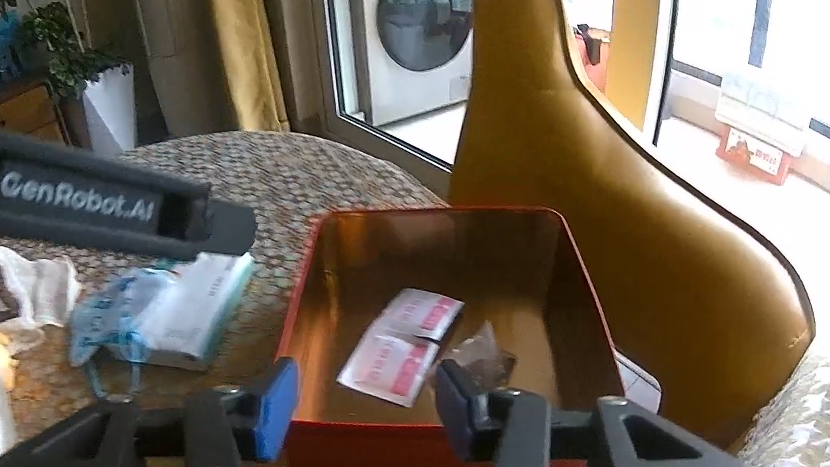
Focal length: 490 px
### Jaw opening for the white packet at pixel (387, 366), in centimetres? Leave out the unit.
5

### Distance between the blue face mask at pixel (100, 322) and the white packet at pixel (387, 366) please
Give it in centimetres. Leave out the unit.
23

